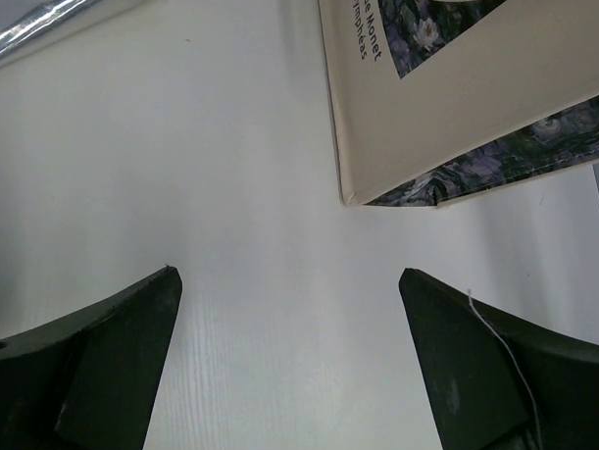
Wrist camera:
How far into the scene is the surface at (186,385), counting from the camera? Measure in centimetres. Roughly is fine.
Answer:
roughly 30 centimetres
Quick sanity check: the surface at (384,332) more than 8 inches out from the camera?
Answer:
yes
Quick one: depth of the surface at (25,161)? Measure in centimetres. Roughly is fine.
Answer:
roughly 28 centimetres
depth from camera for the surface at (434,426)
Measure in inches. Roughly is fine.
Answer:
roughly 16 inches
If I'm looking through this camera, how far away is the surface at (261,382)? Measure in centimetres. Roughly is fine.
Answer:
roughly 33 centimetres
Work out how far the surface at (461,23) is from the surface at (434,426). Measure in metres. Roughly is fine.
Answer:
roughly 0.38 metres
